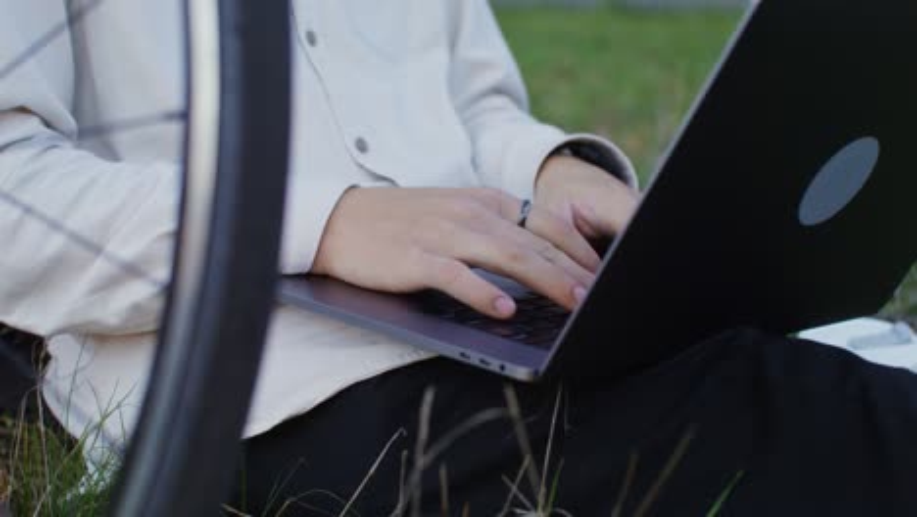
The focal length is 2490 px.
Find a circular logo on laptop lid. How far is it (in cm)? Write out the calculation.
Location: (839, 181)
Edge pixels: (804, 224), (876, 140)
Span in the image = sqrt((876 - 804)^2 + (224 - 140)^2) = 111 px
Physical span ≈ 5.8 cm
Distance = focal length * physical span / span in the image = 2490 * 5.8 / 111 = 130.1 cm
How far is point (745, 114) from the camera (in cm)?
117.9
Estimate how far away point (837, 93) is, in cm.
123.4
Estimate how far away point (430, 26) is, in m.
1.60
